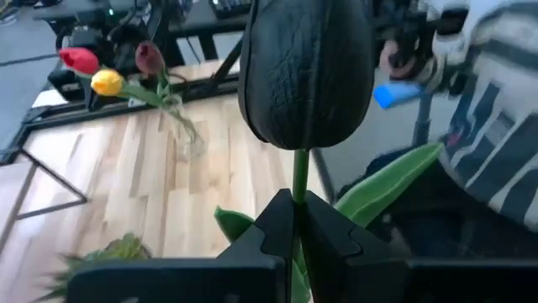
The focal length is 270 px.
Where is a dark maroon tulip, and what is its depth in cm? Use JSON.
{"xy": [148, 57], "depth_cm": 37.2}
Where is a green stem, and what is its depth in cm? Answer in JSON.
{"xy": [301, 159], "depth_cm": 9.3}
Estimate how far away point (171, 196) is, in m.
0.59
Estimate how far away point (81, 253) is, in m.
0.51
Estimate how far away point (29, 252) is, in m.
0.52
